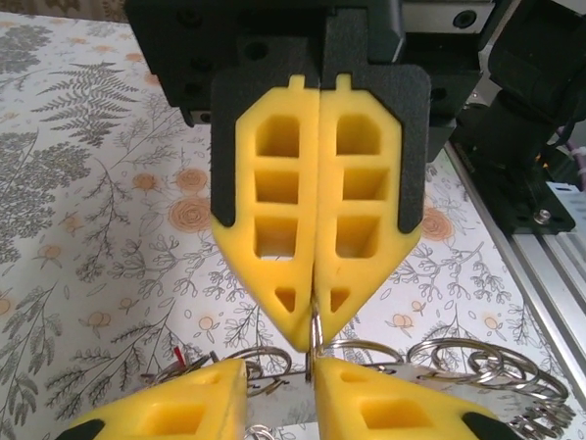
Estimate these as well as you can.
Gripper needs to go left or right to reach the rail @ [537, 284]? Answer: right
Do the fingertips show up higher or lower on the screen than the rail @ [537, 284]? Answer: lower
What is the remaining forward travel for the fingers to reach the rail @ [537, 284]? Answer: 186 millimetres
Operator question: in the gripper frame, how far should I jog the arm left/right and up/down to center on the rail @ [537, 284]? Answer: right by 207 millimetres, down by 95 millimetres
